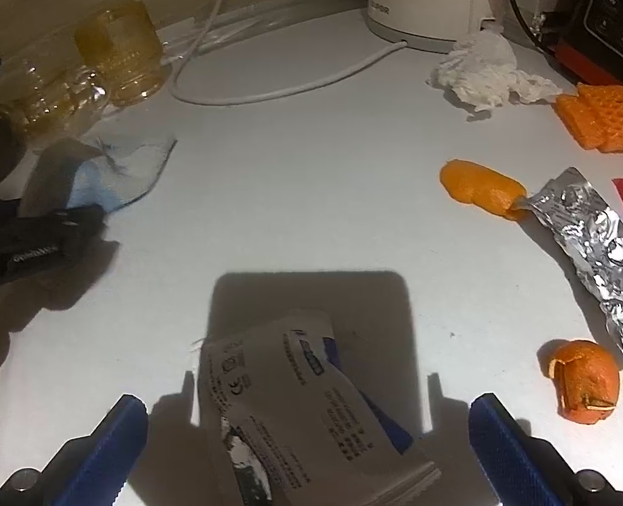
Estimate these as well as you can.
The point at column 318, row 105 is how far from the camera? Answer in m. About 0.279 m
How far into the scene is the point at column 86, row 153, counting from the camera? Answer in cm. About 21.5 cm
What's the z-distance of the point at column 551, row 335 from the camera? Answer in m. About 0.158 m
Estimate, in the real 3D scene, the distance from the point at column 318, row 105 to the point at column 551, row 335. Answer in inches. About 8.7 in
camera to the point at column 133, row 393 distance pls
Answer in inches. About 6.3 in
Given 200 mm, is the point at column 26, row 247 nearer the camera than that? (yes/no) Yes
